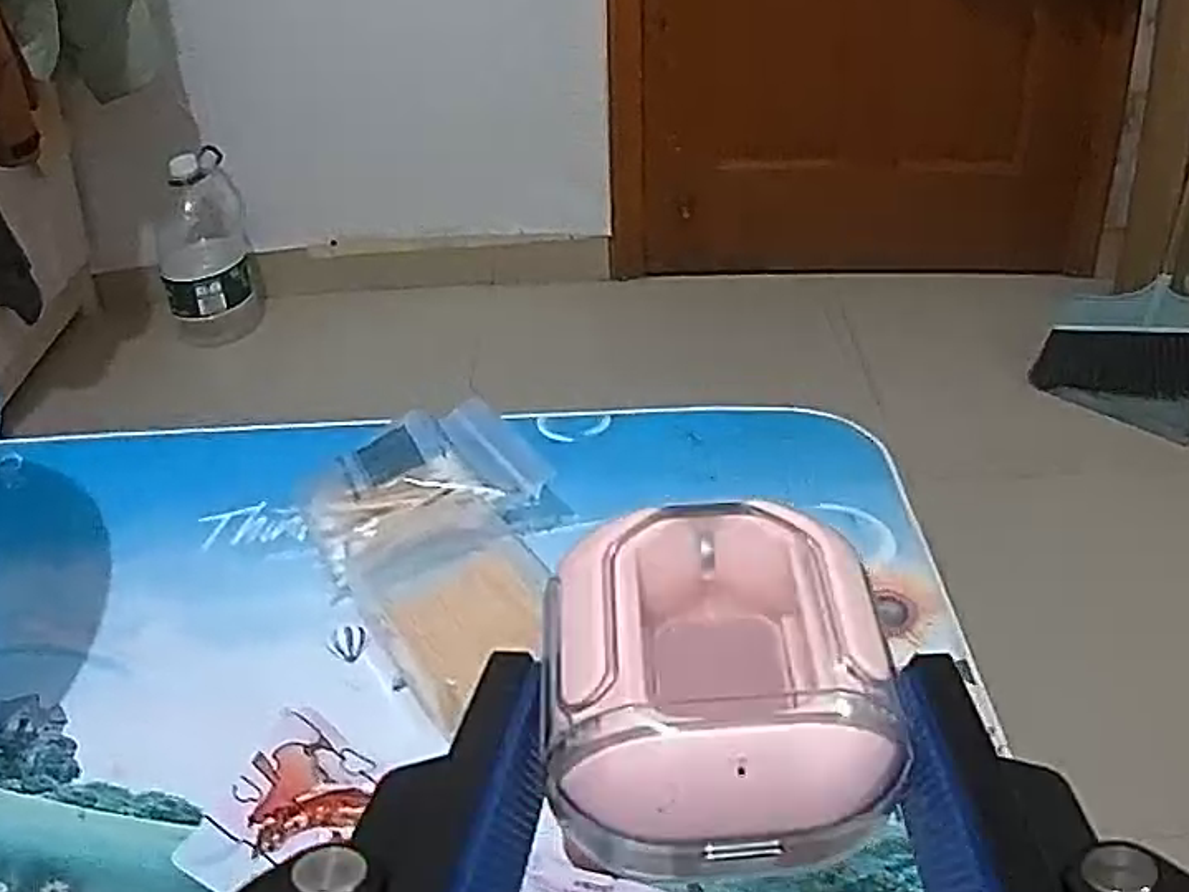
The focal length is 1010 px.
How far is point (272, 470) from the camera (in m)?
0.446
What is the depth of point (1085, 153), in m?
1.732
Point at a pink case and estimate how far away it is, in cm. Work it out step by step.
Pixel: (728, 728)
Edges: (547, 708), (890, 667)
Size in the image = √((890 - 547)² + (708 - 667)²) = 345 px
Real size ≈ 3.7 cm
Depth = focal length · real size / size in the image = 1010 · 3.7 / 345 = 10.8 cm
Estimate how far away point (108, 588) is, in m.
0.372
